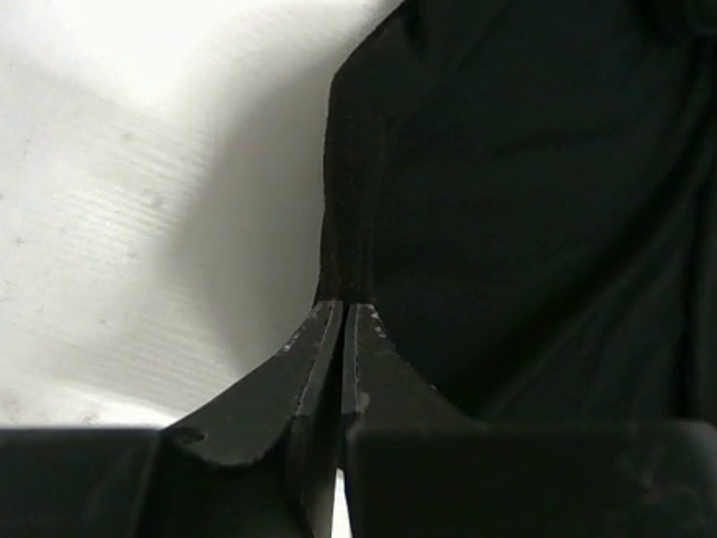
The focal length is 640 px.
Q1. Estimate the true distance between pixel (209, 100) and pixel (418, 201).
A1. 0.105 metres

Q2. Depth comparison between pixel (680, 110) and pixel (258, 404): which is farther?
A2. pixel (680, 110)

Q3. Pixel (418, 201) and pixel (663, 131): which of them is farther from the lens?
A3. pixel (663, 131)

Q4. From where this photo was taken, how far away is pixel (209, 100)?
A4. 0.244 metres

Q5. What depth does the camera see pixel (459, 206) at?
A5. 0.308 metres

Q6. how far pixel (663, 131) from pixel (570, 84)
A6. 0.092 metres

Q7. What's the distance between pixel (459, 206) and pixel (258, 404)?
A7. 0.235 metres

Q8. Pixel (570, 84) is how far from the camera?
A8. 0.356 metres

